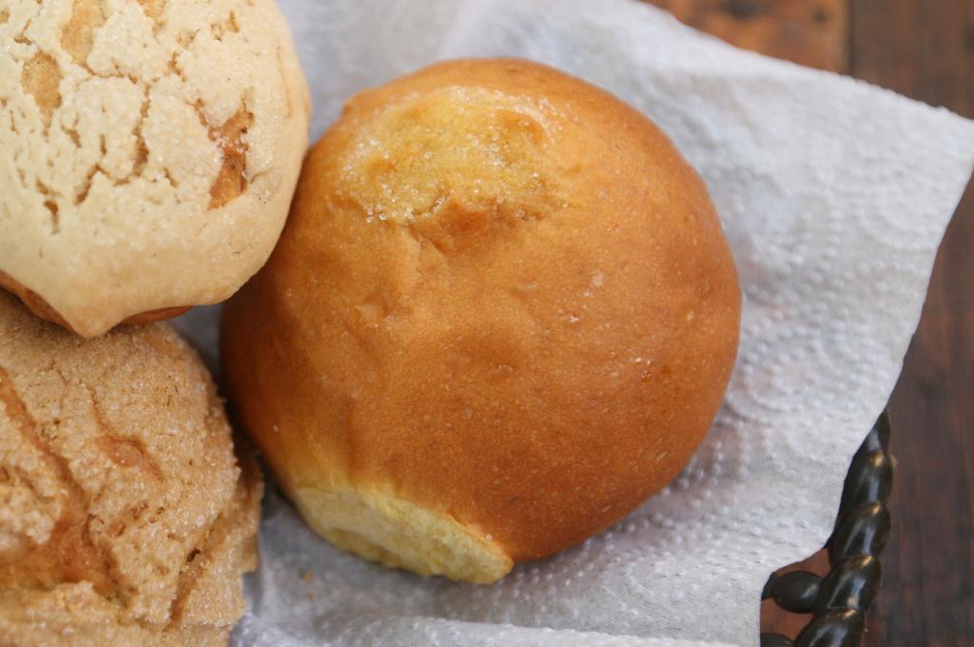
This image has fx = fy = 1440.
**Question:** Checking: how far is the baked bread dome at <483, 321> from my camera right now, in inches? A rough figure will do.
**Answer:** 10 in

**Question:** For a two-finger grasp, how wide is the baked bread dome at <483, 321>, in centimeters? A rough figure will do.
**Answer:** 10 cm

